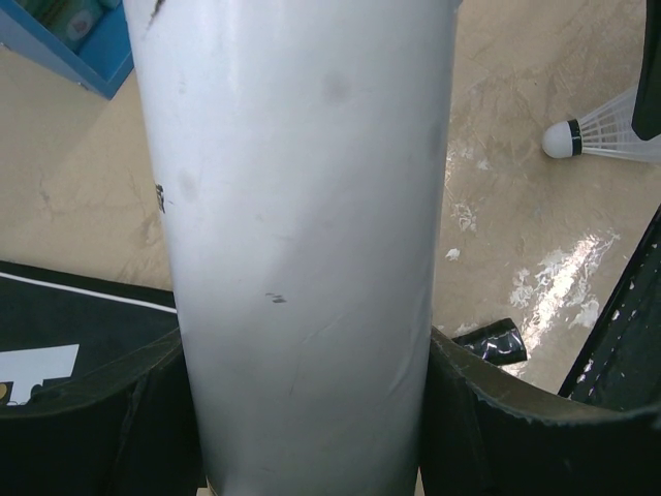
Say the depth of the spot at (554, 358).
~27.7 centimetres
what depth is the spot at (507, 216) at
~30.6 centimetres
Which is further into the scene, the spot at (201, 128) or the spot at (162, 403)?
The spot at (162, 403)
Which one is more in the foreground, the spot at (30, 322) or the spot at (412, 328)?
The spot at (412, 328)
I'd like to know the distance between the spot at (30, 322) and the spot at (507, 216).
~39.6 centimetres
